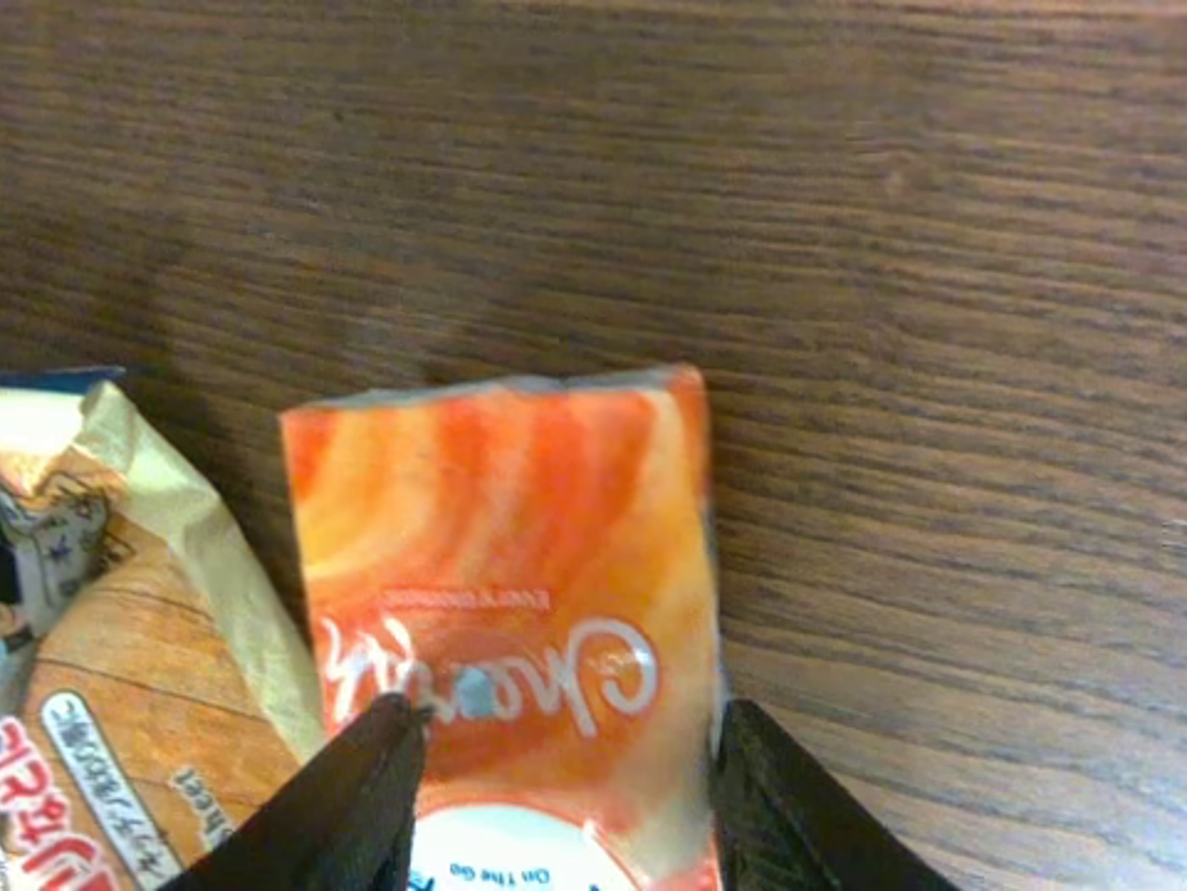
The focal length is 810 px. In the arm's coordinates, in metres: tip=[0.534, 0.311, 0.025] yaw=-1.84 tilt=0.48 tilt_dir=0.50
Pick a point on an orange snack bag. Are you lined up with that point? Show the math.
Orange snack bag: pixel (500, 498)
Where the gripper would land: (559, 737)
Error right in the picture: about -0.007 m
Error up in the picture: about 0.028 m
Picture right, in the arm's axes = (cos(yaw), sin(yaw)) = (cos(-1.84), sin(-1.84)) = (-0.266, -0.964)
Picture up, in the arm's axes = (-sin(yaw), cos(yaw)) = (0.964, -0.266)
Move = error right * picture right + error up * picture up = -0.007 * (-0.266, -0.964) + 0.028 * (0.964, -0.266) = (0.029, -0.001) m
Goal = tip + move = (0.534, 0.311) + (0.029, -0.001) = (0.563, 0.310) m
Length of the move = sqrt(0.029^2 + (-0.001)^2) = 0.029 m
Lined up (within 0.02 m)? 0.029 >= 0.02, so no
